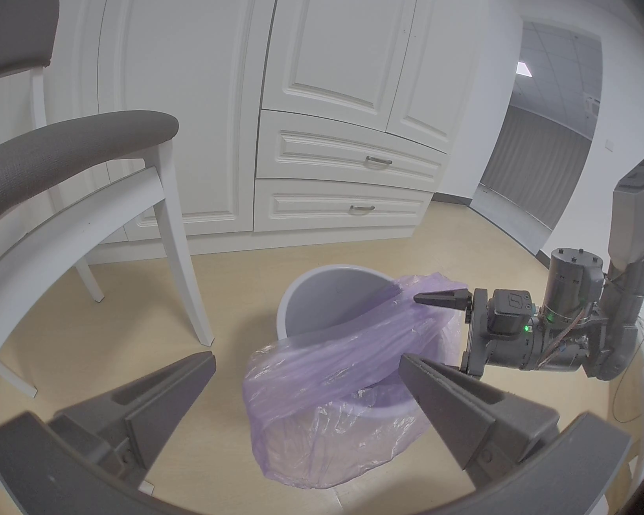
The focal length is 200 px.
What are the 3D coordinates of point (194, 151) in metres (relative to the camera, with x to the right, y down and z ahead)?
(-0.313, -0.265, 0.412)

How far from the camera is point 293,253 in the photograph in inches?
28.60

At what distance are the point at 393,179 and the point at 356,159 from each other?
0.20m

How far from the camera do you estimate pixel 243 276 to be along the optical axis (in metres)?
0.59

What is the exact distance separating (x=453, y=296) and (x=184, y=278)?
378 millimetres

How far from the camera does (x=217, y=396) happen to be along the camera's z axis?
318 mm

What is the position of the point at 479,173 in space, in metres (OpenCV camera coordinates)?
(1.728, -0.905, 1.822)

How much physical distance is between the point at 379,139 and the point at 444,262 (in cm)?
65.3

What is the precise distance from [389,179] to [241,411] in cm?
81.1

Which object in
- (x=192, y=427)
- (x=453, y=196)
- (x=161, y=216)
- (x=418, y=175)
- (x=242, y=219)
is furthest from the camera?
(x=453, y=196)

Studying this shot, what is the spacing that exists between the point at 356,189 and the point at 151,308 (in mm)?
730

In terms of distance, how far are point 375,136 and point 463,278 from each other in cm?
72.0

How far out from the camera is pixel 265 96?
15.81 inches

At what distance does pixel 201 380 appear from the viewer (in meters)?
0.07

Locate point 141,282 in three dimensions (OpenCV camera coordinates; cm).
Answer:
(-52.8, 7.4, 46.3)

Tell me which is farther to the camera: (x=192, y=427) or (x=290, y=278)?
(x=290, y=278)

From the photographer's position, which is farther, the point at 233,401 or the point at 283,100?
the point at 283,100

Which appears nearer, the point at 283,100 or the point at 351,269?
the point at 351,269

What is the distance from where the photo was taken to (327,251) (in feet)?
2.55

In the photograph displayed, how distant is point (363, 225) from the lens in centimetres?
82.6

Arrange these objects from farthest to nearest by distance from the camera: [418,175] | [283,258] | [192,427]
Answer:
[418,175]
[283,258]
[192,427]

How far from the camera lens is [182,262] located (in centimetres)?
25.1

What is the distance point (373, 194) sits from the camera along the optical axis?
0.73 metres
